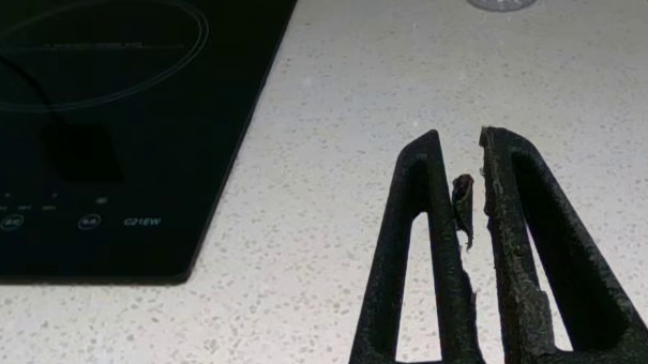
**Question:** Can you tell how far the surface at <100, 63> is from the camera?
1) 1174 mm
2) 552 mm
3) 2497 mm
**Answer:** 2

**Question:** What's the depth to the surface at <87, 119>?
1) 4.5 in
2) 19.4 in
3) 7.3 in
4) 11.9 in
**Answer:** 2

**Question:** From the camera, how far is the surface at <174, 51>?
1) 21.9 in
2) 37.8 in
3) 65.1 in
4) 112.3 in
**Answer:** 1

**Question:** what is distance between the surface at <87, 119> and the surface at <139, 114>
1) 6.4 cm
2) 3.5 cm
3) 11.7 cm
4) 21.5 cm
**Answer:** 2

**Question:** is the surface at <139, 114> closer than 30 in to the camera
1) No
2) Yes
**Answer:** 2

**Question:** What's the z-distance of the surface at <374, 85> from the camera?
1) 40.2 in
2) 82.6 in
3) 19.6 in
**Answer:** 3

